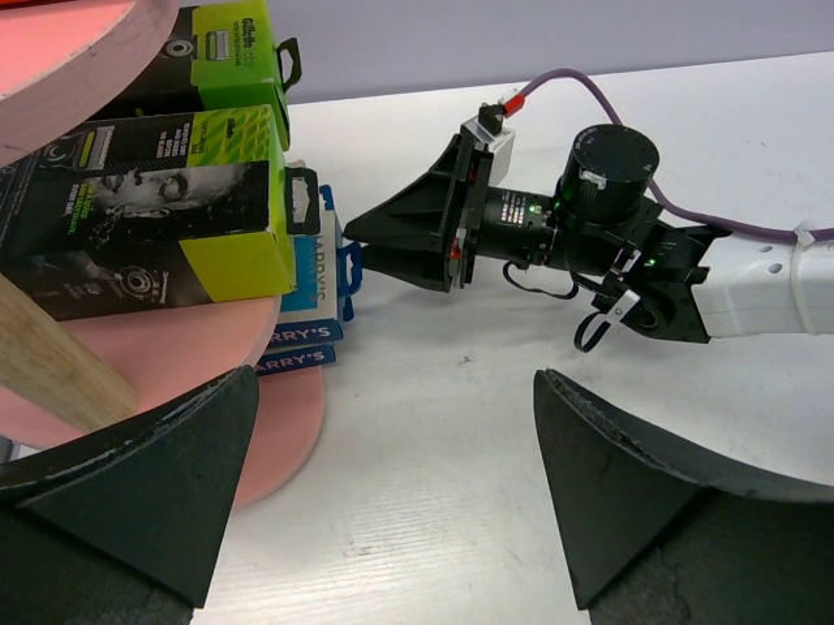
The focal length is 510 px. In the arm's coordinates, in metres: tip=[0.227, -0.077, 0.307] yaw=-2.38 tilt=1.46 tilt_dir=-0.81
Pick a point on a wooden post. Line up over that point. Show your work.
Wooden post: pixel (47, 367)
Going straight down, the gripper lands at: (406, 547)
Error right in the picture ≈ -0.136 m
Error up in the picture ≈ 0.022 m
Picture right, in the arm's axes = (cos(yaw), sin(yaw)) = (cos(-2.38), sin(-2.38)) = (-0.724, -0.690)
Picture up, in the arm's axes = (-sin(yaw), cos(yaw)) = (0.690, -0.724)
Move = error right × picture right + error up × picture up = -0.136 × (-0.724, -0.690) + 0.022 × (0.690, -0.724) = (0.114, 0.078) m
Target = tip + move = (0.227, -0.077) + (0.114, 0.078) = (0.341, 0.001) m
Length of the move = √(0.114² + 0.078²) = 0.138 m
Lined up already (within 0.02 m)? 0.138 ≥ 0.02, so no
